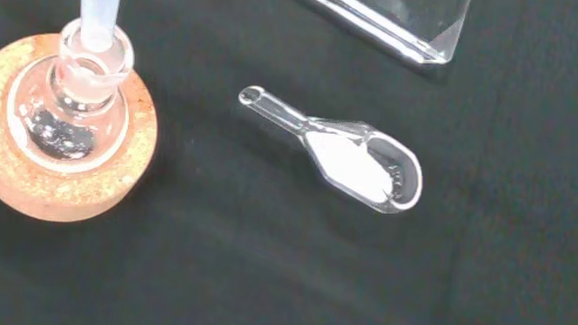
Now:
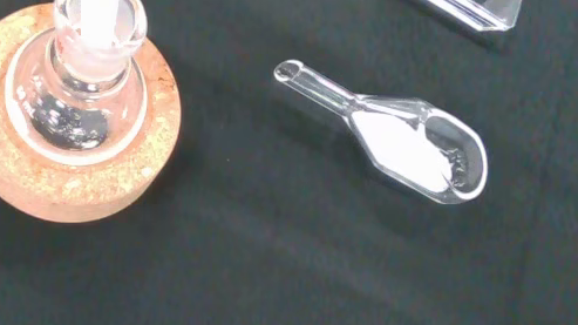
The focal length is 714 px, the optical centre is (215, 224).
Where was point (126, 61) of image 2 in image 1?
[113, 88]
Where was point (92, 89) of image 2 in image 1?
[81, 109]
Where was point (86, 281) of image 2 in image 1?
[73, 272]
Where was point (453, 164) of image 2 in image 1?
[393, 179]
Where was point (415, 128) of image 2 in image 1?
[360, 147]
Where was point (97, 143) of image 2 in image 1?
[84, 154]
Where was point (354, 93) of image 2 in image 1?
[307, 116]
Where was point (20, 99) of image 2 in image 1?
[22, 115]
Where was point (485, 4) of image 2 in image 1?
[426, 40]
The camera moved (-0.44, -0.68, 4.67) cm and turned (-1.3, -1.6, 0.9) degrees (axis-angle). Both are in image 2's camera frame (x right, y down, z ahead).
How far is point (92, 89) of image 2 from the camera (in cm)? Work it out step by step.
Match in image 1: (81, 109)
Lens distortion: small
Without the rotation = (81, 109) rotated by (1.3, 1.6, -0.9) degrees = (99, 95)
Disparity in x = 99 - 92 = 7 px, too small to triangulate
Estimated depth: about 24.3 cm
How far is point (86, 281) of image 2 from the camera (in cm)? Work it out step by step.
Match in image 1: (73, 272)
Lens distortion: small
Without the rotation = (73, 272) rotated by (1.3, 1.6, -0.9) degrees = (94, 258)
Disparity in y = 258 - 281 = -23 px
Pixels from centre = 258 - 224 = 34 px
Depth = (focal length * move down - pixels from centre * move ahead) / disparity = (714 * (-0.68) - 34 * 4.67) / (-23) = (-485.52 - 158.78) / (-23) = -644.3 / (-23) = 28.0 cm
